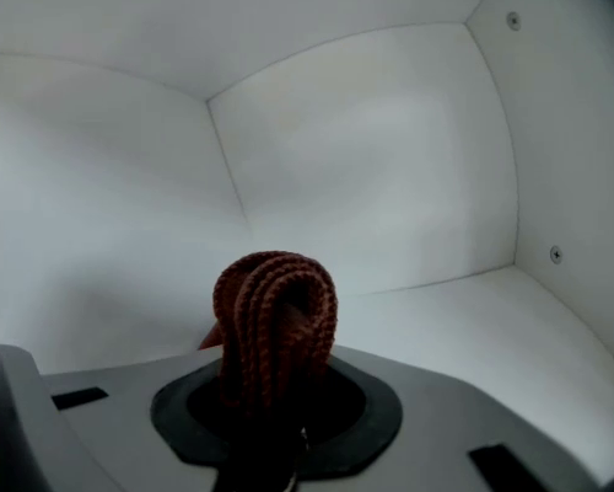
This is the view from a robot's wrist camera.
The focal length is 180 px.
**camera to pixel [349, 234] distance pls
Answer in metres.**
0.181

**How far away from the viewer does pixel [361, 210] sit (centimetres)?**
17.2

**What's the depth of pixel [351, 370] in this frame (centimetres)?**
6.8

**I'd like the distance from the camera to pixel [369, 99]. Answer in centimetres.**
13.9

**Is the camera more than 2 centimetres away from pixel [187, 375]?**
yes

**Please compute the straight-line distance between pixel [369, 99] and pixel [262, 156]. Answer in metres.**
0.114

